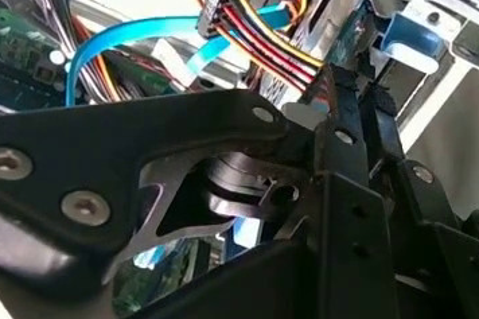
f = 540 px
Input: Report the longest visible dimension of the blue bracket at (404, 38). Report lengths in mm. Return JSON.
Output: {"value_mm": 17}
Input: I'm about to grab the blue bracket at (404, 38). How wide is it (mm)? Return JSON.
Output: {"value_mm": 12}
